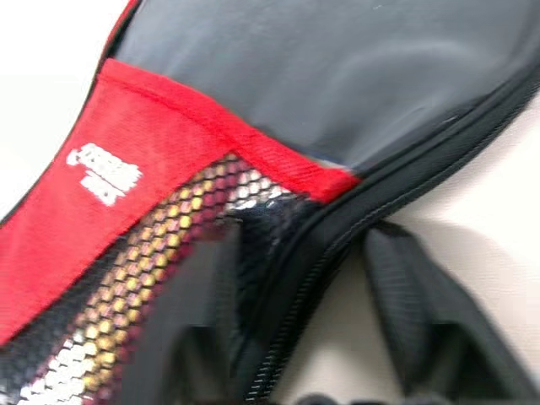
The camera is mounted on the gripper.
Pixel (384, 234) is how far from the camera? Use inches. 3.1 inches
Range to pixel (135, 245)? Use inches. 4.0 inches
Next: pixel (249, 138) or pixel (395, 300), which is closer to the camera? pixel (395, 300)
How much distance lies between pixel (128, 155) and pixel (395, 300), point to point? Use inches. 3.8 inches
